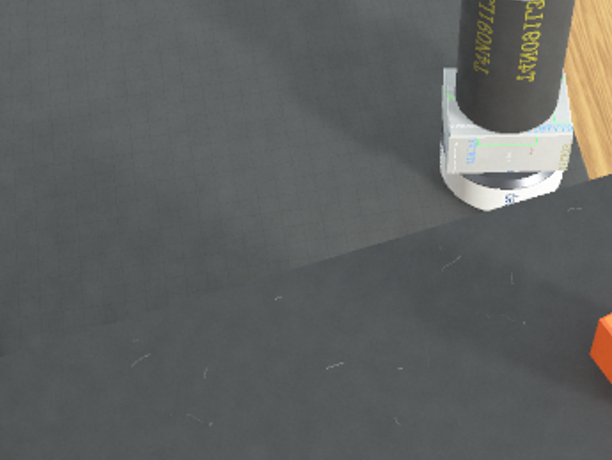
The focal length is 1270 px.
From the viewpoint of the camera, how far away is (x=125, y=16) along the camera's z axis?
977 millimetres

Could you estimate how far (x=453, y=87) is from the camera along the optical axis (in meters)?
0.823

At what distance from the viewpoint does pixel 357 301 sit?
1.458 feet

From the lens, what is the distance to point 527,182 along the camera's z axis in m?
0.826

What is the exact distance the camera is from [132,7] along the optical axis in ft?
3.221

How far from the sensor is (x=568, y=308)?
0.438 m

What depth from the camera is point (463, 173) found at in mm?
829

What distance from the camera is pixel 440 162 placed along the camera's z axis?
2.839 feet
